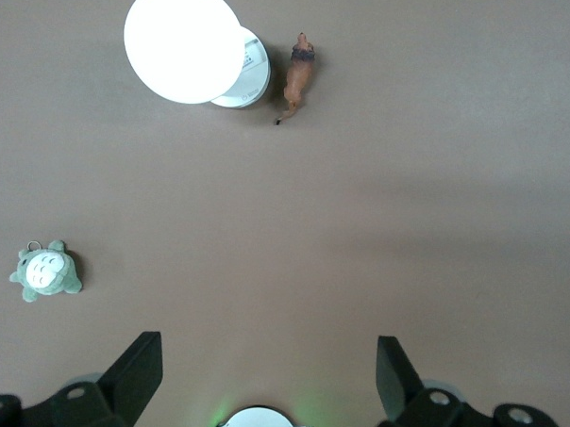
Which one is more in the foreground, the surface at (168, 118) or the surface at (239, 365)?
1) the surface at (239, 365)
2) the surface at (168, 118)
Answer: 2
closest to cam between the surface at (401, 395) and the surface at (292, 421)?
1) the surface at (292, 421)
2) the surface at (401, 395)
Answer: 2
Camera-to-surface at (549, 414) range?
1) 38.5 cm
2) 69.6 cm
3) 11.8 cm
4) 21.3 cm
Answer: 2
What's the distance to the surface at (87, 269) from the camera position?
1) 100.1 cm
2) 67.0 cm
Answer: 2
Find the distance between the surface at (378, 412) and the camera.
1) 71.1 cm
2) 45.1 cm
3) 112.1 cm
4) 176.7 cm
Answer: 1
